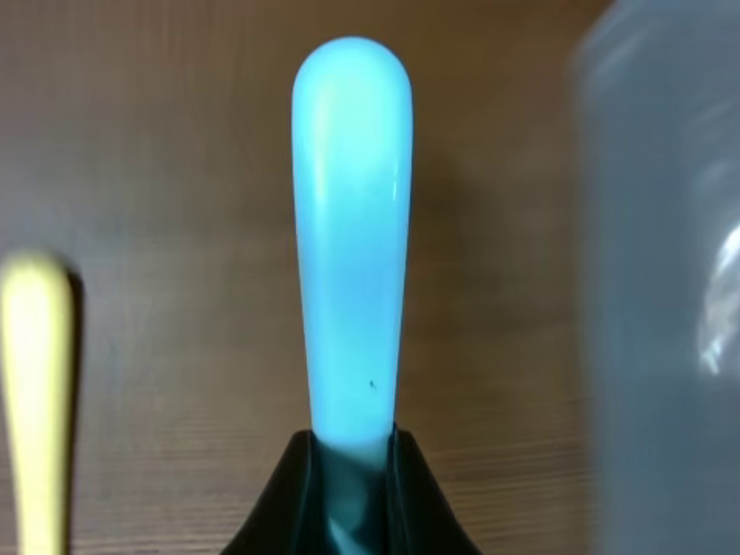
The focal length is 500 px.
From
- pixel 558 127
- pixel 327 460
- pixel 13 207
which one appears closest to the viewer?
pixel 327 460

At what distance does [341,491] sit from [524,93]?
0.518ft

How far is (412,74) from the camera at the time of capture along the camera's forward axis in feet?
0.594

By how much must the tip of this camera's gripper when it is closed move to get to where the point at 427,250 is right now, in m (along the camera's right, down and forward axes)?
(0.024, -0.044, 0.084)

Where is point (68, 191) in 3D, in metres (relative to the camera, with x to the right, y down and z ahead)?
(-0.103, -0.029, 0.167)

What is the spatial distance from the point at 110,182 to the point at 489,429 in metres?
0.157

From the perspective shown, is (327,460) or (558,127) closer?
(327,460)

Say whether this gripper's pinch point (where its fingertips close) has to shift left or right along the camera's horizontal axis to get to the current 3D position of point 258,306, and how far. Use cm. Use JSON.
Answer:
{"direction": "left", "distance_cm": 3.5}

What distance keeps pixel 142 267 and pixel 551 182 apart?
0.485 feet

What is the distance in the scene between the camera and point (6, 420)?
0.161 metres

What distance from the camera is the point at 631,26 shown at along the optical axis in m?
0.189

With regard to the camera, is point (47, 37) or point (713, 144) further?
point (713, 144)

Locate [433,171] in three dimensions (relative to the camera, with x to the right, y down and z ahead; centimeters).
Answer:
(2.3, -3.8, 18.0)

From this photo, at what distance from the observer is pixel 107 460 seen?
0.537 ft

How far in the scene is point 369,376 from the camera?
79 millimetres

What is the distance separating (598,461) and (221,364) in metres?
0.139

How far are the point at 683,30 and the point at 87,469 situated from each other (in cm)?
26.6

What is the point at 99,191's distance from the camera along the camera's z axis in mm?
168

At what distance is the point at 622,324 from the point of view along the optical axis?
0.185m

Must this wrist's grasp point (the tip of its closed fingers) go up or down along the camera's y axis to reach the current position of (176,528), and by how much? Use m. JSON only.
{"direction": "down", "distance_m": 0.050}

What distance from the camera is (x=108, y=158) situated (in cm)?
16.9

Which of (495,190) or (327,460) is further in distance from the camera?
(495,190)

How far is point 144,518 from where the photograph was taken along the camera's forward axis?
0.164 metres

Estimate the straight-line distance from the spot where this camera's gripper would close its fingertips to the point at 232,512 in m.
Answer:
0.096

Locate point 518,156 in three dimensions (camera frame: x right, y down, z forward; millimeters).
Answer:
(54, -44, 184)

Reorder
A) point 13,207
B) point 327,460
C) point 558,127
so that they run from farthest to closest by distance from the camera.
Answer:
point 558,127 → point 13,207 → point 327,460

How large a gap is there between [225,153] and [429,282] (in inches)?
3.32
